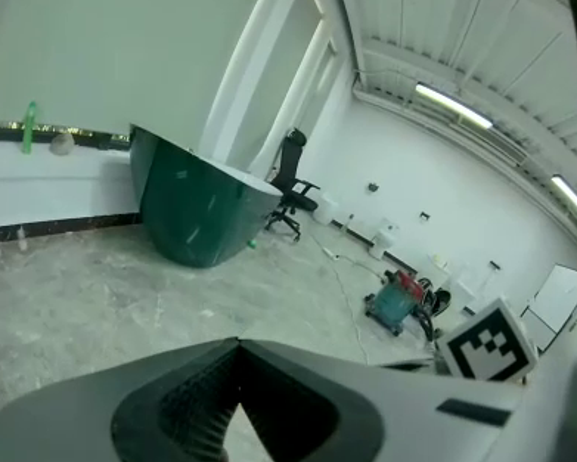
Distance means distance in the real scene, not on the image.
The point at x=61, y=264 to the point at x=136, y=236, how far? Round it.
approximately 0.52 m
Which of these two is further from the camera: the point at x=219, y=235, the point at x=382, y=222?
the point at x=382, y=222
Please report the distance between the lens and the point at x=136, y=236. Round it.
approximately 1.18 m
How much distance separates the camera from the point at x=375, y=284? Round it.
approximately 2.60 m
